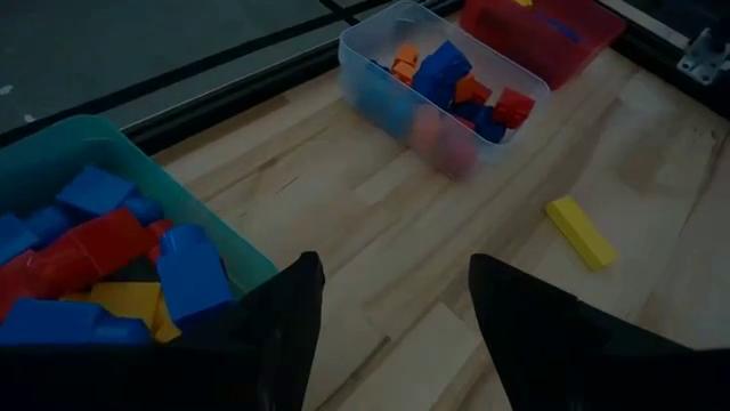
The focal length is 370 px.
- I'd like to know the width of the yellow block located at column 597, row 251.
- roughly 28 mm
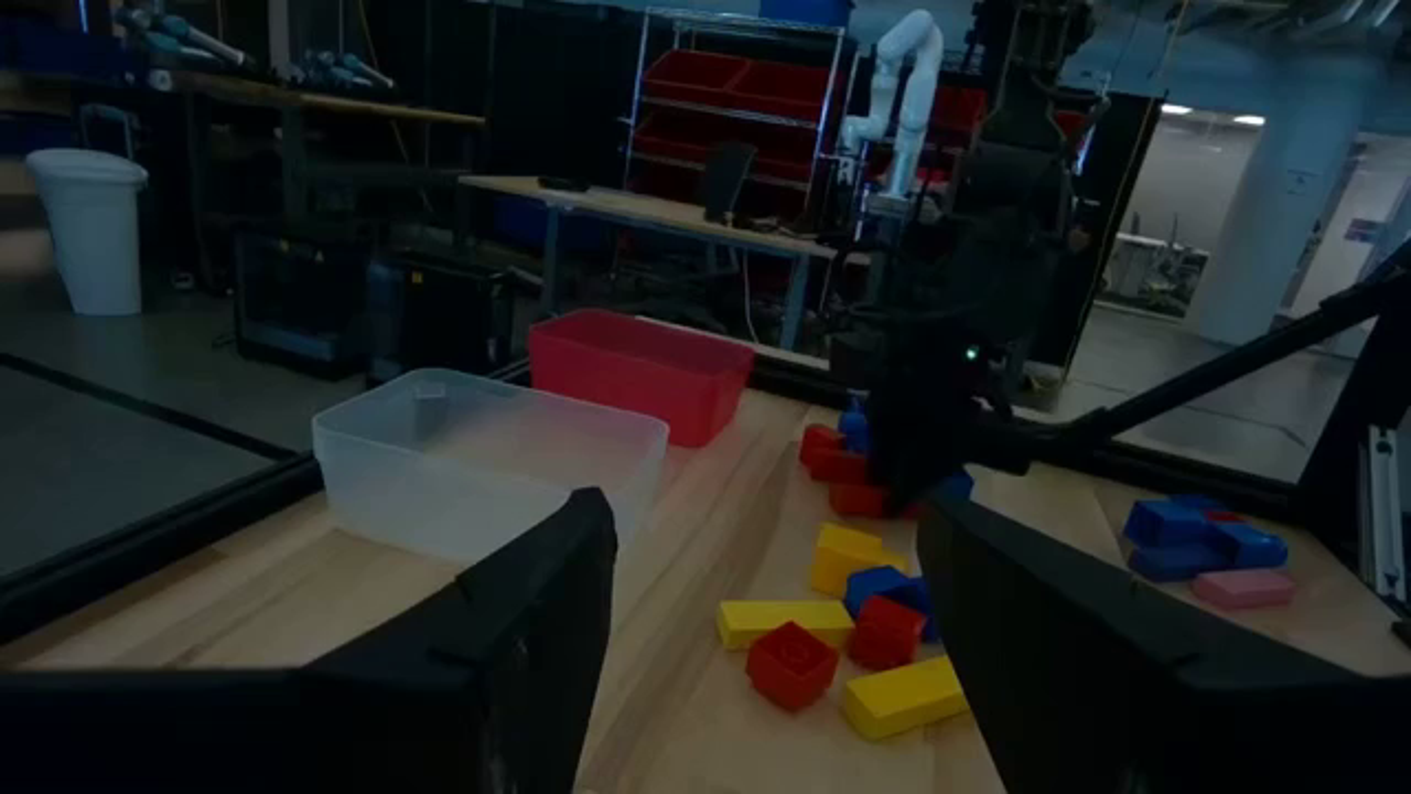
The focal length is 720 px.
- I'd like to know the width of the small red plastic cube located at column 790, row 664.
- roughly 40 mm
